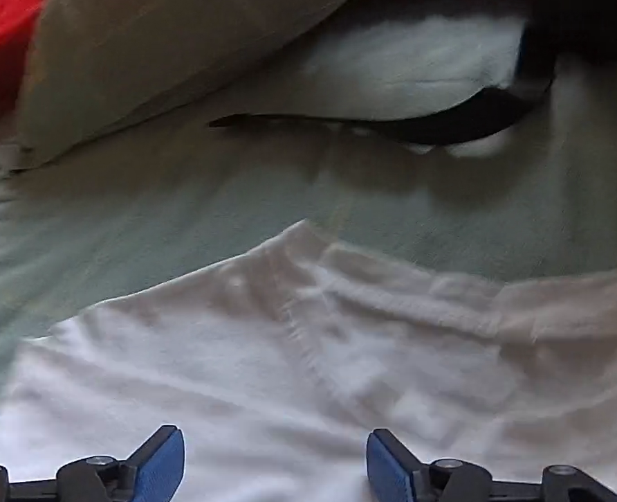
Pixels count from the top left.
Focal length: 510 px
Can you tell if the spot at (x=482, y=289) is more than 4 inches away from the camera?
Yes
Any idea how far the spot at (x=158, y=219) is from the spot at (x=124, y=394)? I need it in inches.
5.3 inches
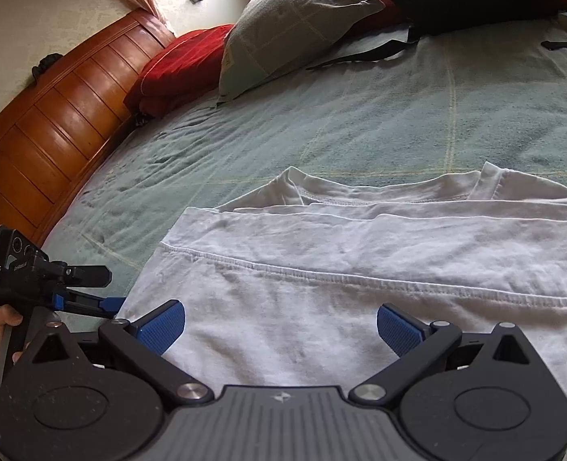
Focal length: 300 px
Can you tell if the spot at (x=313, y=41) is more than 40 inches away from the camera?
No
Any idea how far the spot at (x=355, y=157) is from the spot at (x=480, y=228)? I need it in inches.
5.8 inches
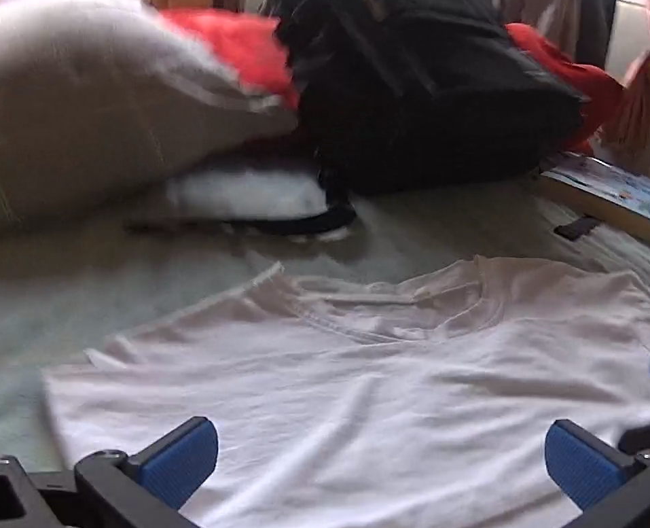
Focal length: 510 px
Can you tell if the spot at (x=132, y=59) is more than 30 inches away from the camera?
No
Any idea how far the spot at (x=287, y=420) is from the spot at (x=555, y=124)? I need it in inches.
19.6 inches
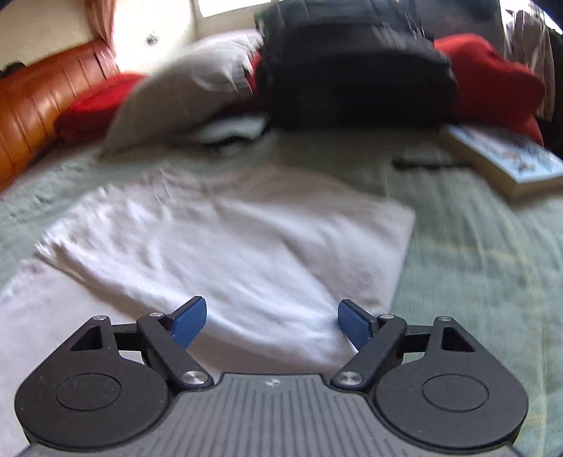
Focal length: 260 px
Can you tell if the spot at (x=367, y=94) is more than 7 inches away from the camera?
Yes
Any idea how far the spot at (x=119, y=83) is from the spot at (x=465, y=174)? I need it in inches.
49.9 inches
